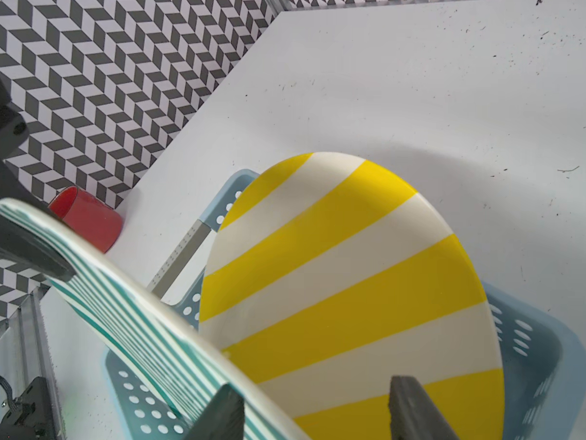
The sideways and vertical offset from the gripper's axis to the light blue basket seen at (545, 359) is 15.9 cm to the right and 8.3 cm down.
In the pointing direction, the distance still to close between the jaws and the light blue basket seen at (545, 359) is 7.4 cm.
